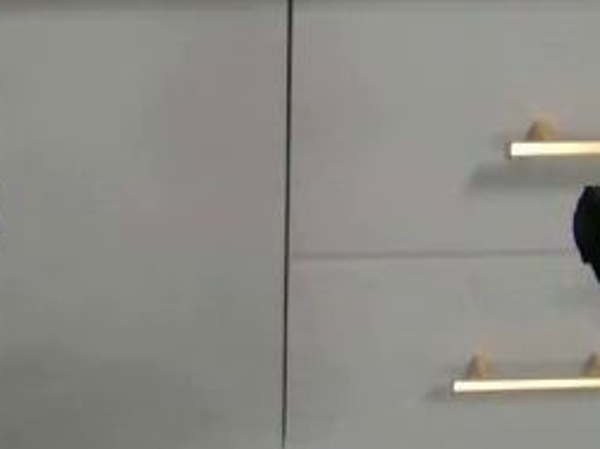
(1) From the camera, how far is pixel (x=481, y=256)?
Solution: 55.2 cm
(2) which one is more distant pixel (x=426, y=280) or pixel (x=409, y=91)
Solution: pixel (x=426, y=280)
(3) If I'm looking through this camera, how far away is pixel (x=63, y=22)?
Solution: 41.2 cm
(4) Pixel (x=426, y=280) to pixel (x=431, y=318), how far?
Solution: 4.2 cm
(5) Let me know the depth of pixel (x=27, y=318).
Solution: 58.0 cm
